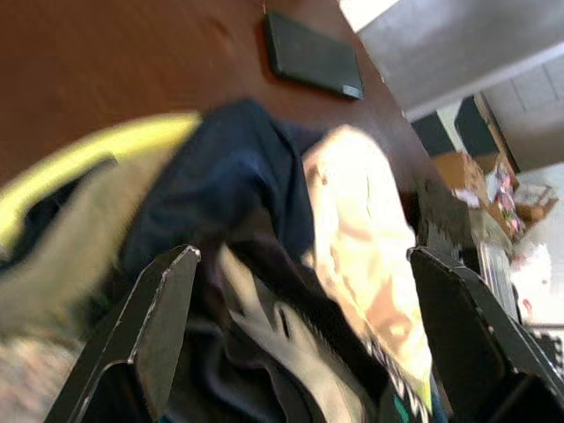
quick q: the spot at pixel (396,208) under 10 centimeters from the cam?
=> nope
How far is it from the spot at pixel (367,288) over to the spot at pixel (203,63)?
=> Around 23.1 centimeters, point to point.
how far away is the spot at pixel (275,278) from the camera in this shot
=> 17.7 centimeters, roughly.
